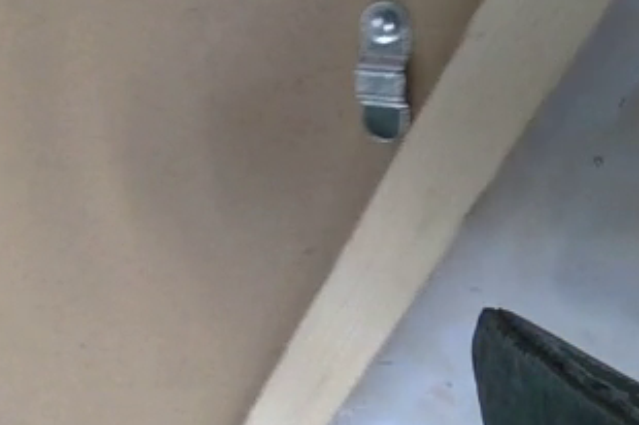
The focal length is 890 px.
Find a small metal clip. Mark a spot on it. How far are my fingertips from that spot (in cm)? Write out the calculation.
Where the fingertips would meet: pixel (207, 323), depth: about 14.9 cm
Small metal clip: pixel (386, 23), depth: about 15.1 cm
Ahead = object depth - fingertip depth = 15.1 - 14.9 = 0.2 cm
Right of the fingertips: about 3.0 cm
Down from the fingertips: about -5.0 cm
Straight-line distance = sqrt(ahead^2 + right^2 + down^2) = sqrt(0.2^2 + 3.0^2 + (-5.0)^2) = 5.8 cm
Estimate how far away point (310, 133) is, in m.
0.167
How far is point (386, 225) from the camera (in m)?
0.167
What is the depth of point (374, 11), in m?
0.150
